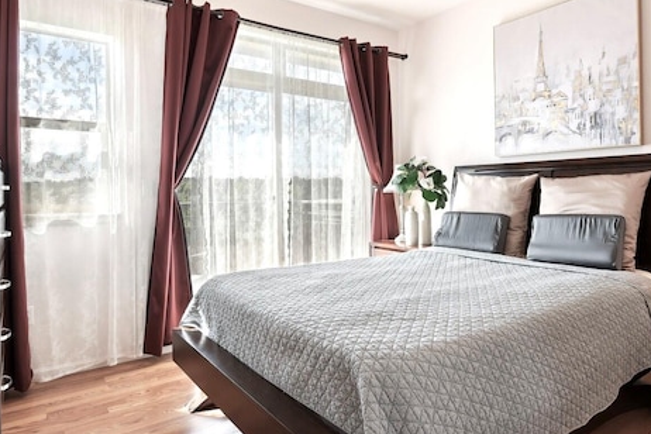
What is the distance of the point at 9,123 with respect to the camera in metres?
2.54

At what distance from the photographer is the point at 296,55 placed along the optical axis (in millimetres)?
3623

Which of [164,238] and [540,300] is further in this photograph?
[164,238]

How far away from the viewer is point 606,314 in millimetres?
1771

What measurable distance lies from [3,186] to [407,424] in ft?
7.40

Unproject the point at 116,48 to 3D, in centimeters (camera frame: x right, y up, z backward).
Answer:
(-132, 107, -291)

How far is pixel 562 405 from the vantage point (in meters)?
1.46

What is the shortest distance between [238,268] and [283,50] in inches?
68.3

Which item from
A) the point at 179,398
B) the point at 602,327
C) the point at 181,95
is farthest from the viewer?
the point at 181,95

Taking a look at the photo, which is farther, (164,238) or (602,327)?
(164,238)

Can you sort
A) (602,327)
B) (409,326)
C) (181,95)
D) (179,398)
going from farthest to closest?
(181,95), (179,398), (602,327), (409,326)

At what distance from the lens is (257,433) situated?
5.33 ft

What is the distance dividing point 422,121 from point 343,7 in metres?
1.24

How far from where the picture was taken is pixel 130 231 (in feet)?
9.96

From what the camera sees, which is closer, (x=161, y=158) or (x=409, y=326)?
(x=409, y=326)

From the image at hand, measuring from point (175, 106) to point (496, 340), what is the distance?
250cm

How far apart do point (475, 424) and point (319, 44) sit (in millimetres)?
3246

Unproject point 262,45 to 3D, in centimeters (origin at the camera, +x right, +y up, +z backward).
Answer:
(-48, 133, -348)

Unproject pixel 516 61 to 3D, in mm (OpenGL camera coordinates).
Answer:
(1426, 1162, -3238)

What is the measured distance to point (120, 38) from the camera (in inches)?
115

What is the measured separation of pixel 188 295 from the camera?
3.21 m

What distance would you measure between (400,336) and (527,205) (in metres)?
1.97

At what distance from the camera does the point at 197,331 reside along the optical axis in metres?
2.31
